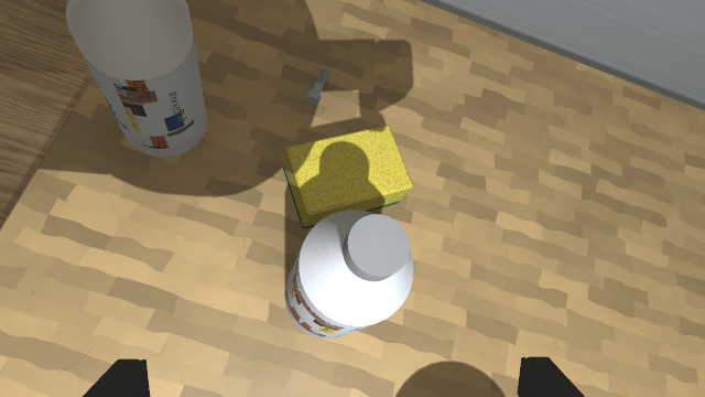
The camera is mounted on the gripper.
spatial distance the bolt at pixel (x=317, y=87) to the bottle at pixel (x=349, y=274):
22.6 cm
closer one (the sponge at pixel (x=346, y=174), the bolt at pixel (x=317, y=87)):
the sponge
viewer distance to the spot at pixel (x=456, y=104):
44.6 cm
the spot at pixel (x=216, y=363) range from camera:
32.6 cm
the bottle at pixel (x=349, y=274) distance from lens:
22.9 cm
